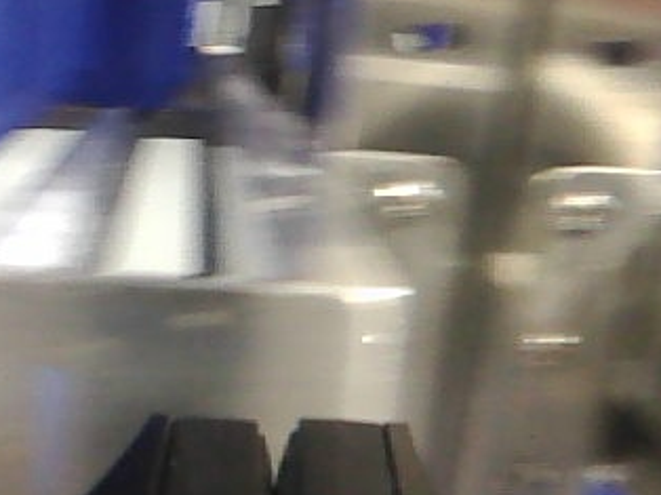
Operator: Range to the spot at column 491, row 281?
Options: 70.4 cm | 7.9 cm | 33.9 cm | 16.3 cm
Robot: 33.9 cm
Operator: what is distance of the spot at column 582, row 287 to the camera
Options: 33.9 cm | 88.4 cm | 21.0 cm | 54.8 cm
Robot: 33.9 cm
Operator: Let me know the depth of the spot at column 624, row 472.
Options: 17.3 cm | 72.2 cm | 35.3 cm
Robot: 35.3 cm
Operator: For my depth test, please say which of the spot at column 70, row 394 and the spot at column 659, row 49 is the farther object.
Options: the spot at column 659, row 49 | the spot at column 70, row 394
Robot: the spot at column 659, row 49
Operator: how far is it the spot at column 329, row 53 to the spot at column 659, row 49
Options: 20.4 cm | 9.9 cm
Robot: 9.9 cm
